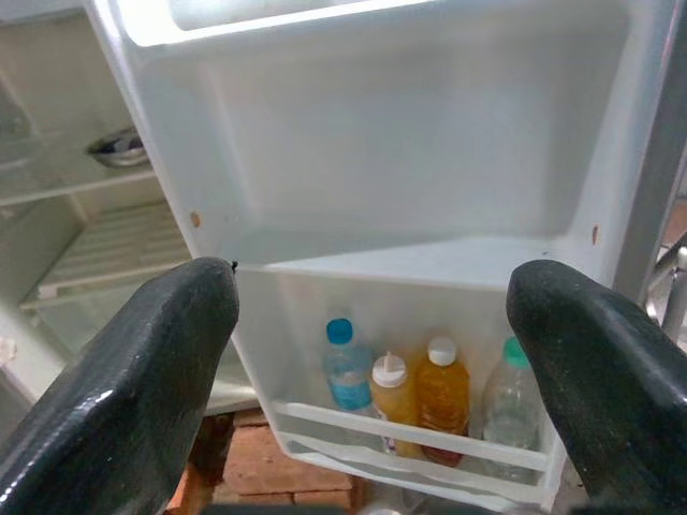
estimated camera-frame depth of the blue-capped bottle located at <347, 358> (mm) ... 520
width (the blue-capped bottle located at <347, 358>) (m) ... 0.06
